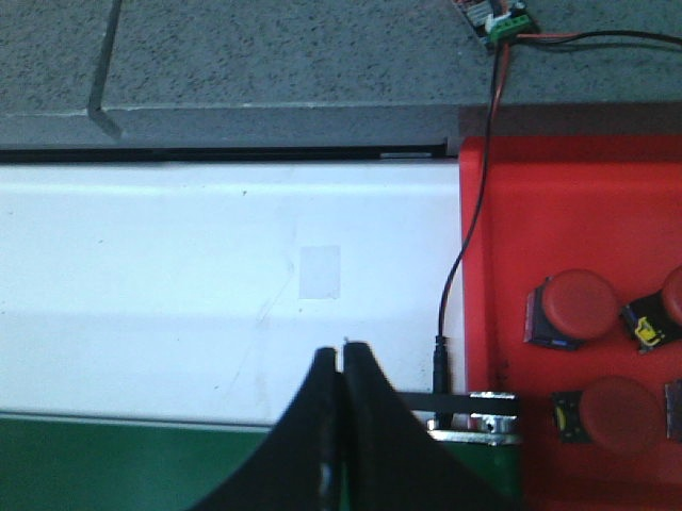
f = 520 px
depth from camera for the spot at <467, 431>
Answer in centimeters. Around 27.1 centimeters.
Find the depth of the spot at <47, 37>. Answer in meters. Around 0.356 meters.
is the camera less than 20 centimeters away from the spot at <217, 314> No.
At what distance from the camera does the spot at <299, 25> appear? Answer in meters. Around 0.333 meters.
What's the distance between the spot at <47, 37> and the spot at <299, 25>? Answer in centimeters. Around 17.3 centimeters.
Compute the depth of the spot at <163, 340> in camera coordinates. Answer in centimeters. Around 38.2 centimeters.
